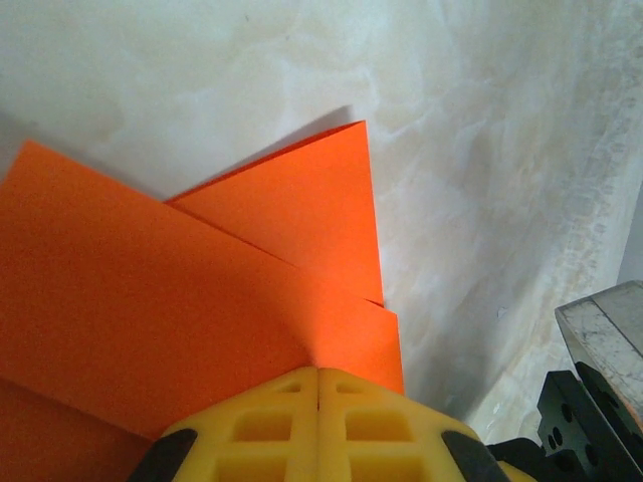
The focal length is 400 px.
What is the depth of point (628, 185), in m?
0.405
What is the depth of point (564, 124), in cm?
19.5
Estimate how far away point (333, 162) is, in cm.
7.9
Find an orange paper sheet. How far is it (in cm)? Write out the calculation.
Position in the image: (142, 315)
Endpoints: (133, 432), (227, 234)
Apparent span = sqrt((227 - 133)^2 + (432 - 234)^2) = 219 px
Physical span: about 3.5 cm
Depth = focal length * physical span / apparent span = 400 * 3.5 / 219 = 6.4 cm
